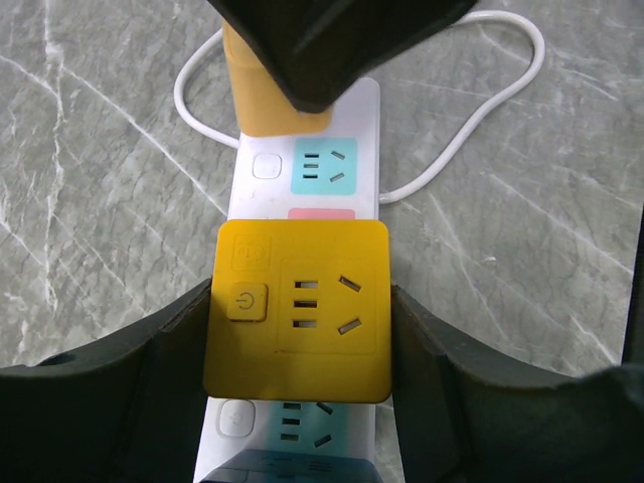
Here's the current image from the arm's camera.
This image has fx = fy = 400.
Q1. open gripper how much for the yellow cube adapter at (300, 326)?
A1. Looks like 5.7 cm.

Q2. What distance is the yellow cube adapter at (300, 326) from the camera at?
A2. I'd say 12.4 cm.

